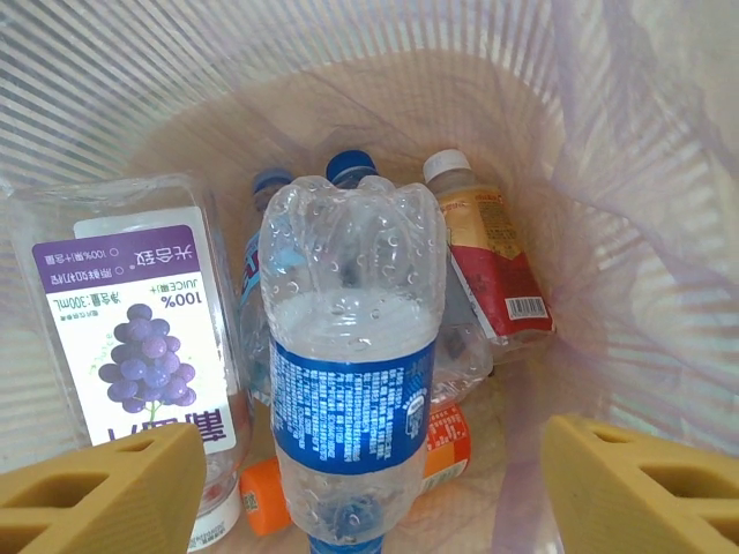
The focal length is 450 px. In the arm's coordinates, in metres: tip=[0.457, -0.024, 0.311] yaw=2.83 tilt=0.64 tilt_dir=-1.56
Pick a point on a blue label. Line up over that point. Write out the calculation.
Blue label: pixel (352, 371)
Where the gripper would land: (401, 408)
Gap right in the image ≈ -0.012 m
Gap up in the image ≈ 0.011 m
Image right, in the arm's axes = (cos(yaw), sin(yaw)) = (cos(2.83), sin(2.83)) = (-0.952, 0.307)
Image up, in the arm's axes = (-sin(yaw), cos(yaw)) = (-0.307, -0.952)
Move = gap right × image right + gap up × image up = -0.012 × (-0.952, 0.307) + 0.011 × (-0.307, -0.952) = (0.008, -0.014) m
Goal = tip + move = (0.457, -0.024) + (0.008, -0.014) = (0.465, -0.038) m
Length of the move = √(0.008² + (-0.014)²) = 0.016 m
Lined up already (within 0.02 m)? 0.016 < 0.02, so yes
